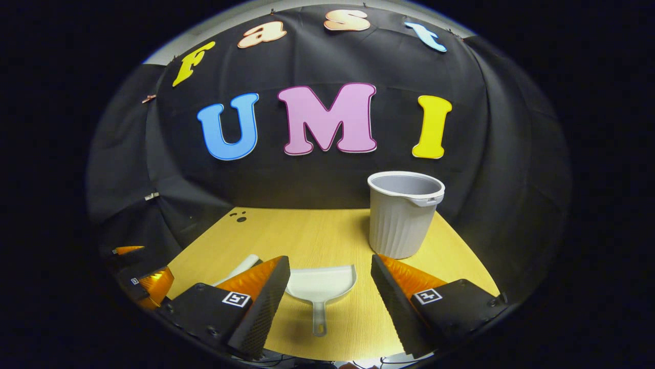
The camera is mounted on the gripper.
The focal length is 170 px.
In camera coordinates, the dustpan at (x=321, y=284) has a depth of 32.4 centimetres.
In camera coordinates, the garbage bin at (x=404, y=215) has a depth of 32.4 centimetres.
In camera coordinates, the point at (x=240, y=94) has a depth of 44.6 centimetres.
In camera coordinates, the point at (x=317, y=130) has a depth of 51.4 centimetres.
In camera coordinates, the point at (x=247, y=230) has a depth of 56.3 centimetres.
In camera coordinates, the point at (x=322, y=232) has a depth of 56.4 centimetres.
